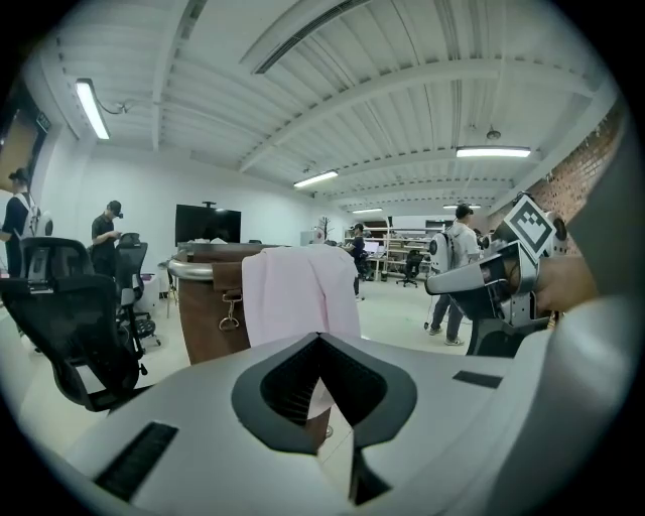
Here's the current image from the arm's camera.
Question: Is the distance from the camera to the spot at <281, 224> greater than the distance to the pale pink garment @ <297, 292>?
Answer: Yes.

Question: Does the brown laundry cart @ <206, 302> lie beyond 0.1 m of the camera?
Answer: Yes.

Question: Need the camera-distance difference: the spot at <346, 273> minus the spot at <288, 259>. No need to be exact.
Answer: Roughly 0.04 m.

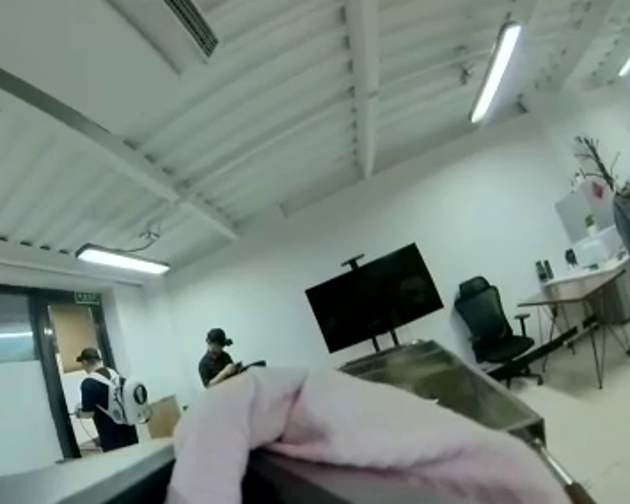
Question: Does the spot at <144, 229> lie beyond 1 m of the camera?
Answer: Yes.

